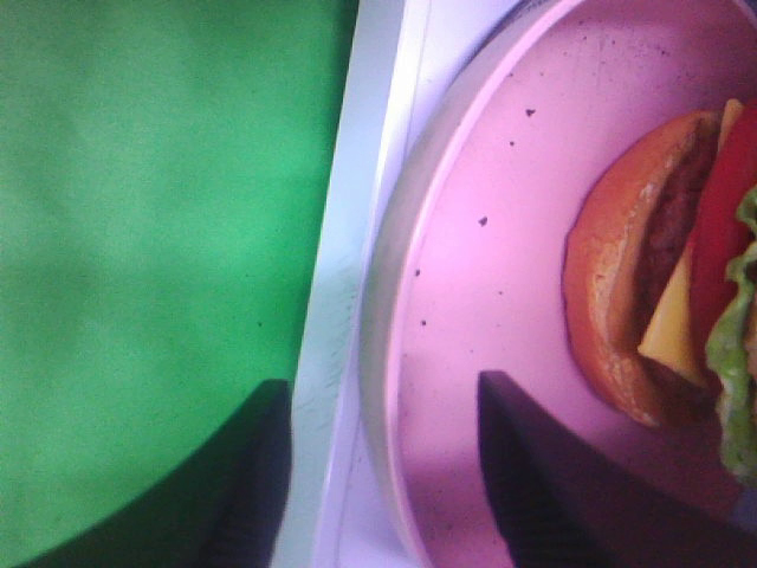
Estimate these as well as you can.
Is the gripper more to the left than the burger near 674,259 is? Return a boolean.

true

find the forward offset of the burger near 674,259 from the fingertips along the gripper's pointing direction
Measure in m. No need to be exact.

0.06 m

